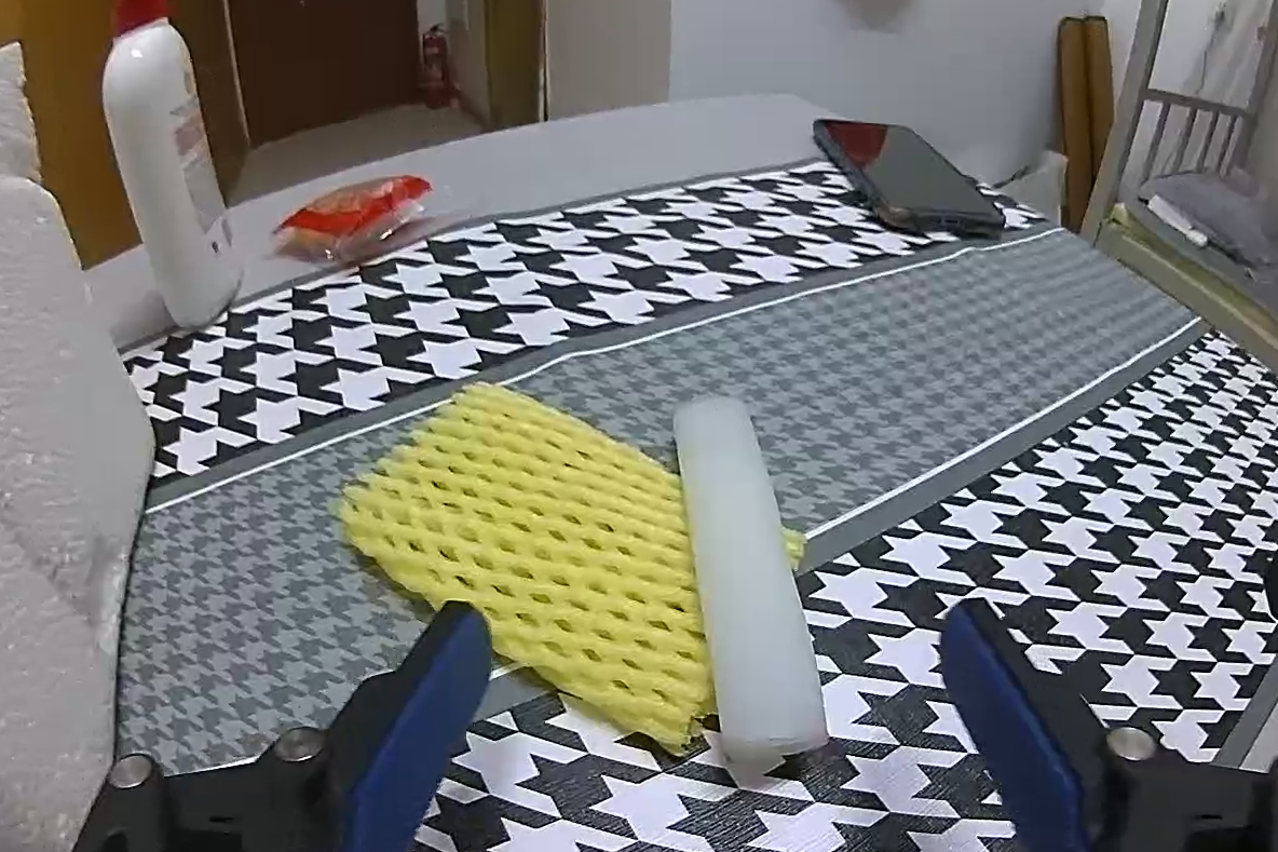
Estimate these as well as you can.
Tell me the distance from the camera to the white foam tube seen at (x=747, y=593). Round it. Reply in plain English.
The distance between the lens and the white foam tube seen at (x=747, y=593) is 14 cm.
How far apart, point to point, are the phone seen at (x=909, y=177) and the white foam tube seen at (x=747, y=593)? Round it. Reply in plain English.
distance from the phone seen at (x=909, y=177) to the white foam tube seen at (x=747, y=593) is roughly 31 cm
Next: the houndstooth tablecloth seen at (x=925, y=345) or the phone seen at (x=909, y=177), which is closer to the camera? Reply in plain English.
Looking at the houndstooth tablecloth seen at (x=925, y=345) and the phone seen at (x=909, y=177), what sits nearer the lens is the houndstooth tablecloth.
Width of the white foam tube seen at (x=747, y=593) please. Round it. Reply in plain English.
From the image, the width of the white foam tube seen at (x=747, y=593) is estimated at 2 cm.
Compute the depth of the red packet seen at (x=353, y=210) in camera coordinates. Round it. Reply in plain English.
The distance from the camera to the red packet seen at (x=353, y=210) is 28 cm.
